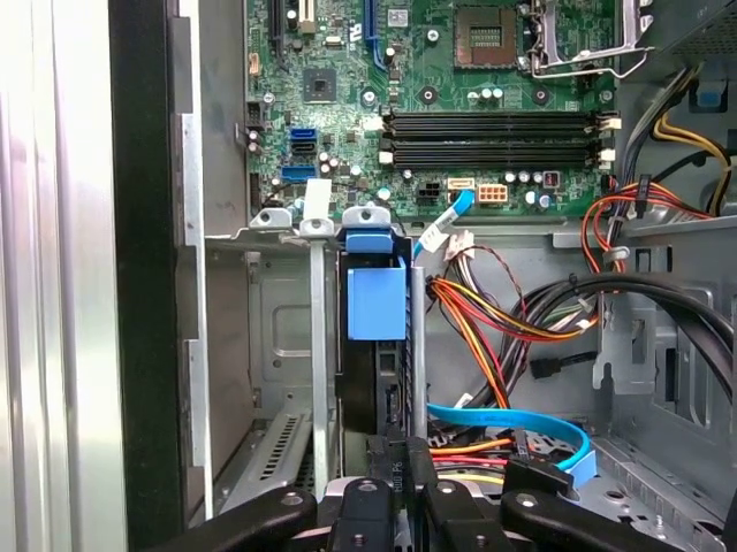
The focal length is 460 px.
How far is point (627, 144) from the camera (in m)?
0.309
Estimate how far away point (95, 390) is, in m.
0.327
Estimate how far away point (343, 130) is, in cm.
30.1
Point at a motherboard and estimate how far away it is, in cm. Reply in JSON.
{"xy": [410, 102], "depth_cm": 30.1}
